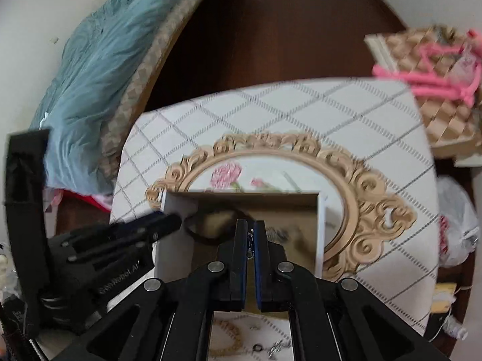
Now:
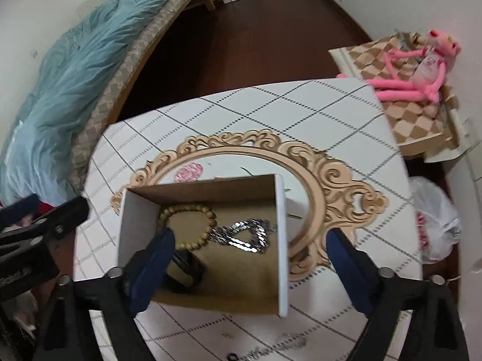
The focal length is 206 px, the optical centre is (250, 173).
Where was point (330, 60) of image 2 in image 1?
[365, 48]
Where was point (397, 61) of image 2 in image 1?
[433, 56]
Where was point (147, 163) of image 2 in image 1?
[183, 158]
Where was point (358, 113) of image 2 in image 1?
[397, 123]
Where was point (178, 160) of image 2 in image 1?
[215, 158]
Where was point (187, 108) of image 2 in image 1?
[223, 102]
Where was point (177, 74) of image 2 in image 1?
[206, 54]
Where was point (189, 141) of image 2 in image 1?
[226, 139]
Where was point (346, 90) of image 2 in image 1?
[386, 94]
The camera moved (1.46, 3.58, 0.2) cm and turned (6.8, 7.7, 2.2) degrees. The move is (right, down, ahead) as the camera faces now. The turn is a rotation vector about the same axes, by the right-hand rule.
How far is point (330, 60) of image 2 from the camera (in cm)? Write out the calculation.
In image 1: (365, 48)
Lens distortion: too large to triangulate
Depth ≈ 91.9 cm
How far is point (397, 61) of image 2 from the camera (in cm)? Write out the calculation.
In image 1: (433, 56)
Lens distortion: too large to triangulate
Depth ≈ 50.2 cm
